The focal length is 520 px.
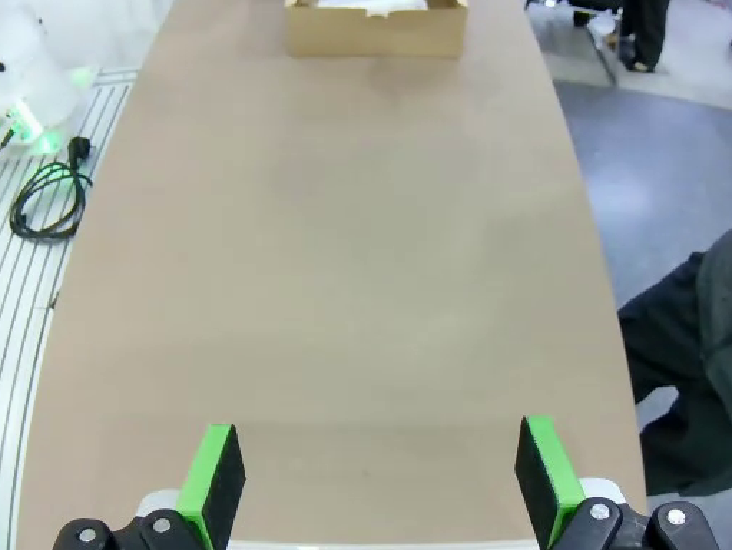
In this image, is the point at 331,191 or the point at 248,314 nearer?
the point at 248,314

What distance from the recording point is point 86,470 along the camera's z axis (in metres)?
0.415

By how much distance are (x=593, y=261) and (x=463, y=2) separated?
378 millimetres

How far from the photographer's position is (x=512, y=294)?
511mm

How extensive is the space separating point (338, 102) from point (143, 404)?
430 mm

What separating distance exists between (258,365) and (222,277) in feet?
0.343

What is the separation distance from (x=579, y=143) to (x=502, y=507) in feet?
5.801

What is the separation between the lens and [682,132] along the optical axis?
1952 millimetres

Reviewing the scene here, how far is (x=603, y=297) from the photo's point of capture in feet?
1.674

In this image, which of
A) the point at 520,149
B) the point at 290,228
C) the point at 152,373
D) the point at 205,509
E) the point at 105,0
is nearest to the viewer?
the point at 205,509

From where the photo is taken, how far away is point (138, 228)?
1.802 feet

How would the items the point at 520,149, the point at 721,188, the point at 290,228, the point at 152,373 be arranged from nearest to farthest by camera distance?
the point at 152,373
the point at 290,228
the point at 520,149
the point at 721,188

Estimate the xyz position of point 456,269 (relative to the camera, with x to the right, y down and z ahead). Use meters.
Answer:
(0.091, -0.005, 0.524)

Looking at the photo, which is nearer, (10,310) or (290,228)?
(290,228)

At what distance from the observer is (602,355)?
0.477 m

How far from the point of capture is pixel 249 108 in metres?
0.642

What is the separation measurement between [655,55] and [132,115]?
7.629ft

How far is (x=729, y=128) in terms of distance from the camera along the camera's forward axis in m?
2.003

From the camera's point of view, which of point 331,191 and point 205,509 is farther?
point 331,191

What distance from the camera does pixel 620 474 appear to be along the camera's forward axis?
0.418m

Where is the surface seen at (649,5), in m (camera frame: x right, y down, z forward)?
(1.244, -1.199, 1.852)

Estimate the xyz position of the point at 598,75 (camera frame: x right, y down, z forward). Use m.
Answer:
(1.048, -0.912, 2.097)

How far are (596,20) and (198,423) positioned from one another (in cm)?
272.9
